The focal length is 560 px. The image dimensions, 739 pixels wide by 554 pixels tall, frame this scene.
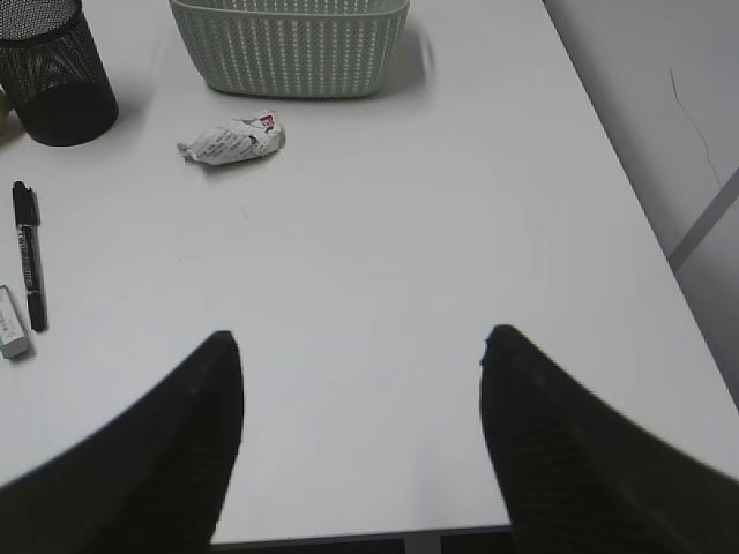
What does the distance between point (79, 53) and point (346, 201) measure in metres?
0.231

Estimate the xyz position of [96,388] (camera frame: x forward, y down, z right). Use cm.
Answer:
(34.3, 7.9, -16.5)

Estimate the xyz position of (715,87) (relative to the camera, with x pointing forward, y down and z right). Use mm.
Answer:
(440, -131, 265)

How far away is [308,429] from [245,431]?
37 mm

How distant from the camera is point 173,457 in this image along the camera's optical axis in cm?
8.0

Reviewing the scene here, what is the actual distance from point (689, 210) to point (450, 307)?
218 millimetres

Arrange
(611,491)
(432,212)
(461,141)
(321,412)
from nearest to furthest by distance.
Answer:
(611,491)
(321,412)
(432,212)
(461,141)

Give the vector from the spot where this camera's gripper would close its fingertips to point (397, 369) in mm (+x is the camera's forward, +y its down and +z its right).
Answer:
(236, 46, 18)

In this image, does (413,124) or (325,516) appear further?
(413,124)

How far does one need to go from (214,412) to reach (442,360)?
0.277m

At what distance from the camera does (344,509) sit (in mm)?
308

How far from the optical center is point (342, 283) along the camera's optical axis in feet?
1.296

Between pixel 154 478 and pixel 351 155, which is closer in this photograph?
pixel 154 478

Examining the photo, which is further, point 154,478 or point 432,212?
point 432,212

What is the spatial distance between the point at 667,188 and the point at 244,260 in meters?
0.347

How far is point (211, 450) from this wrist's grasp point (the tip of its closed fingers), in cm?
3.6

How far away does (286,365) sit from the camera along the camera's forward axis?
14.03 inches

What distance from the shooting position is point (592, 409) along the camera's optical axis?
87 millimetres

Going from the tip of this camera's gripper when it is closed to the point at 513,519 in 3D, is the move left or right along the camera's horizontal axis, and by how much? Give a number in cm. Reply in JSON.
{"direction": "right", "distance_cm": 2.7}

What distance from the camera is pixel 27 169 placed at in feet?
1.473

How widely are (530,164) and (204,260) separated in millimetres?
273

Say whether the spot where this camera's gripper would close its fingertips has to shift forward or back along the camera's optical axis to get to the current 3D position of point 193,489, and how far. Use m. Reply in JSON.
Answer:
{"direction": "back", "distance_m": 0.032}

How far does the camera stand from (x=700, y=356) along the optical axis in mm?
375

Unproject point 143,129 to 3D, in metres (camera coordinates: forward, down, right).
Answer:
(0.483, -0.107, -0.193)

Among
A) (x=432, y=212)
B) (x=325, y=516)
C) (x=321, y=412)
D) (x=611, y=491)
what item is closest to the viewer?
(x=611, y=491)

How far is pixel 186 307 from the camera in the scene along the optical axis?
14.91 inches

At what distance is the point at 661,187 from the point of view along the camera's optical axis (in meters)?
0.478
